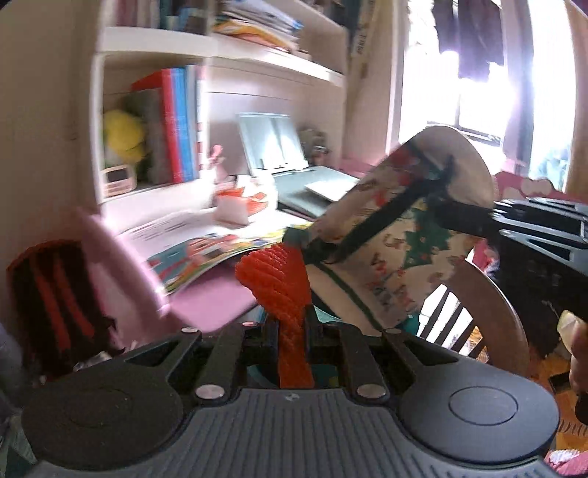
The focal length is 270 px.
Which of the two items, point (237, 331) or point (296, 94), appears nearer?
point (237, 331)

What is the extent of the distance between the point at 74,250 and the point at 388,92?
1.440 m

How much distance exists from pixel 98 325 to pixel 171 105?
0.614 m

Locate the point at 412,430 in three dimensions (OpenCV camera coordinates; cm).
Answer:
(2.6, 4.0, 4.5)

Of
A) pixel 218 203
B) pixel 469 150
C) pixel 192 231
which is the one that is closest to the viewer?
pixel 469 150

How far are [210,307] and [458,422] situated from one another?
37.1cm

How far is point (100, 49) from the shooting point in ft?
1.119

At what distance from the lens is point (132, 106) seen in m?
0.525

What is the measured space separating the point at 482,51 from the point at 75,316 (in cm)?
242.4

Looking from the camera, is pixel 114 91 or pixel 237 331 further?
pixel 114 91

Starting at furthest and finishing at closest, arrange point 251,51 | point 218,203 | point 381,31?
point 381,31
point 251,51
point 218,203

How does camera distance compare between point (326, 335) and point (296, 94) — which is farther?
point (296, 94)

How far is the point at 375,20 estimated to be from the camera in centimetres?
97.1

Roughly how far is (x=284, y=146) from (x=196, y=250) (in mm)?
701

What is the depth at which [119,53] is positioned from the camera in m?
0.390

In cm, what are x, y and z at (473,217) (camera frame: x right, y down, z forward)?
(11.3, -1.7, 14.4)

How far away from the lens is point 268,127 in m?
0.955

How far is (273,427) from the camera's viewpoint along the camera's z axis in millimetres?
49

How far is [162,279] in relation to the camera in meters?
0.390

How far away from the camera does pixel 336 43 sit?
1081 millimetres

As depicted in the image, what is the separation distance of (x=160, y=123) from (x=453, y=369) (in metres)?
0.680

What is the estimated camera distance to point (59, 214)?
0.545 metres

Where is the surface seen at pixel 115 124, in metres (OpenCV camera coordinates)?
(-0.408, -0.281, 0.498)
